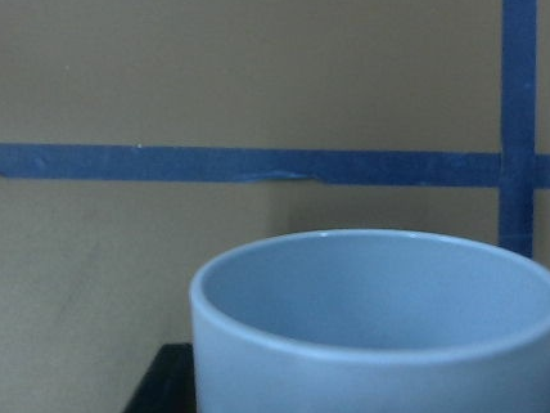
Query: Tell me how far the end effector's fingertips are from the cup at pixel (341, 337).
Result: roughly 12 millimeters
